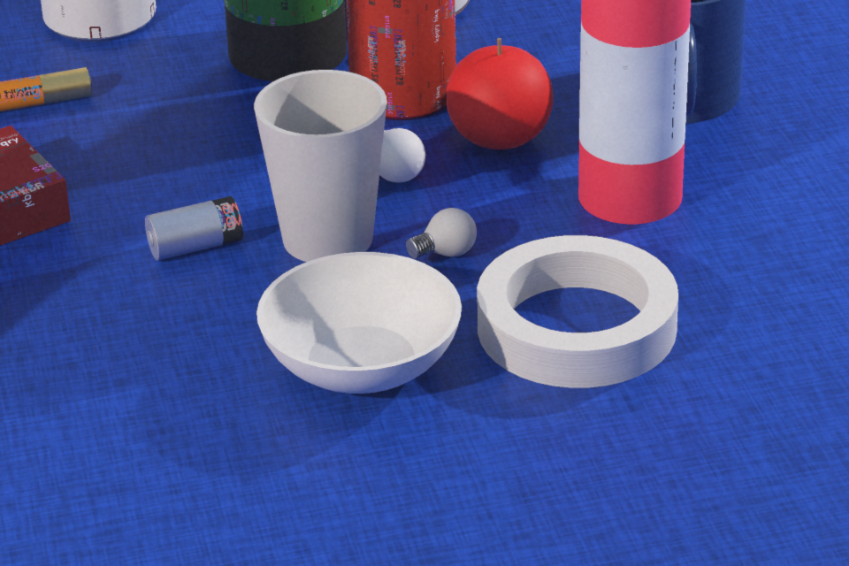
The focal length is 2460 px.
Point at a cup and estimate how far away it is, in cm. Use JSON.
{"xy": [323, 166], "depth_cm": 133.0}
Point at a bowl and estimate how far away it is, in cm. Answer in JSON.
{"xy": [359, 320], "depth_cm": 132.2}
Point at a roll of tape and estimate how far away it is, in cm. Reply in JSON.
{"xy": [579, 349], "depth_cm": 126.5}
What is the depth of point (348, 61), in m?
1.564
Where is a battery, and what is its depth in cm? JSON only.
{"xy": [194, 227], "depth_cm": 137.3}
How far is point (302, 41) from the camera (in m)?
1.531
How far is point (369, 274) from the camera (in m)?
1.324
